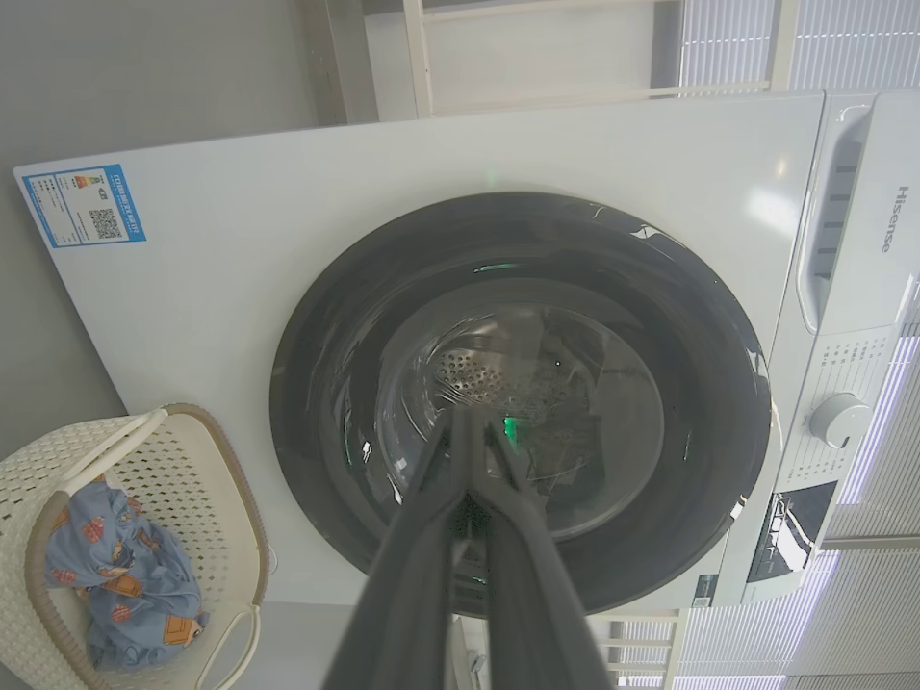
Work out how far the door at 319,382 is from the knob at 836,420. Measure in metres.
0.507
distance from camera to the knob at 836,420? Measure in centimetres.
46.0
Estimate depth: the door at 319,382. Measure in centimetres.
44.7
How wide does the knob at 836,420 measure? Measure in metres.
0.051
